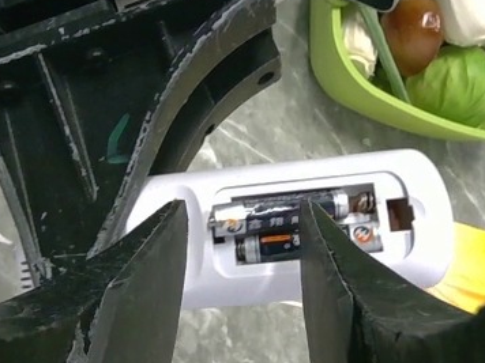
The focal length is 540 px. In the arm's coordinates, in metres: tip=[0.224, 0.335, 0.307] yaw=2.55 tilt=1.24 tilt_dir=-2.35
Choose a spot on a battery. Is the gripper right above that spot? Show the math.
Battery: at (251, 215)
Spot straight below the gripper: (212, 227)
Error right in the image ≈ 0.011 m
Error up in the image ≈ 0.004 m
Image right, in the arm's axes = (cos(yaw), sin(yaw)) = (cos(2.55), sin(2.55)) = (-0.830, 0.558)
Image up, in the arm's axes = (-sin(yaw), cos(yaw)) = (-0.558, -0.830)
Move = error right × image right + error up × image up = 0.011 × (-0.830, 0.558) + 0.004 × (-0.558, -0.830) = (-0.011, 0.003) m
Target = tip + move = (0.224, 0.335) + (-0.011, 0.003) = (0.213, 0.338) m
Length of the move = √((-0.011)² + 0.003²) = 0.011 m
Lined up (within 0.02 m)? 0.011 < 0.02, so yes
